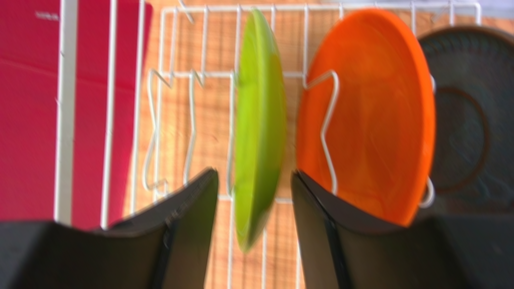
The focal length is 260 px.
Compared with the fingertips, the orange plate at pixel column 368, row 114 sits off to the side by six centimetres to the right.
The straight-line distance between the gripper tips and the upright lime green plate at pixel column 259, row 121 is five centimetres.
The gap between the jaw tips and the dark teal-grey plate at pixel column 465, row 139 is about twelve centimetres.
